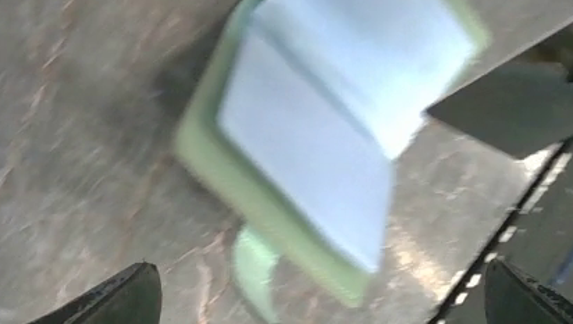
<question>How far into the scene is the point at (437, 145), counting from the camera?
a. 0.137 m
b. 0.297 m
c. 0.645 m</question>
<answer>b</answer>
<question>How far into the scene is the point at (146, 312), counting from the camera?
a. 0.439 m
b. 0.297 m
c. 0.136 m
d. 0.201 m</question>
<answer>c</answer>
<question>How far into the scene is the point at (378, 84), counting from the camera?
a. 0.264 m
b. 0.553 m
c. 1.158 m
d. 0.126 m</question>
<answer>a</answer>
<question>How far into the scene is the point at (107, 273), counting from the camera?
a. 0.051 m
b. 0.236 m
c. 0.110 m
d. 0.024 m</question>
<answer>b</answer>
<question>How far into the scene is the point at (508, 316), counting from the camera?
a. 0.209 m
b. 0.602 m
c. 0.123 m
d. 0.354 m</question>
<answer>c</answer>
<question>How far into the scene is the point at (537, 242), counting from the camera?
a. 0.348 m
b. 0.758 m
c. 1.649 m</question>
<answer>a</answer>
